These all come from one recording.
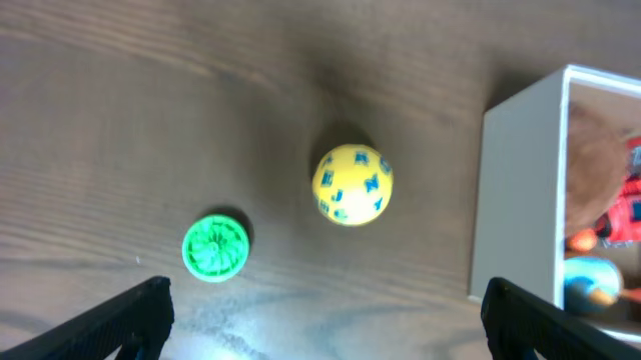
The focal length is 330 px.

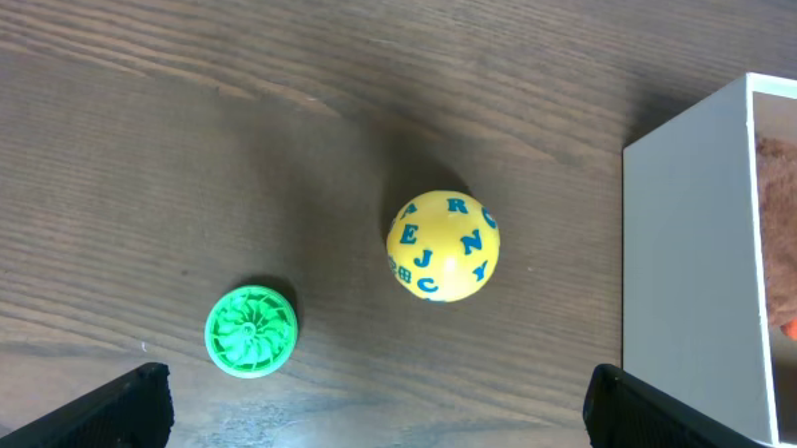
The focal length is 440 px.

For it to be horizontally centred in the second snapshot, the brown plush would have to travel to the left.
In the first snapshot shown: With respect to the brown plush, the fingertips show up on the left side of the frame.
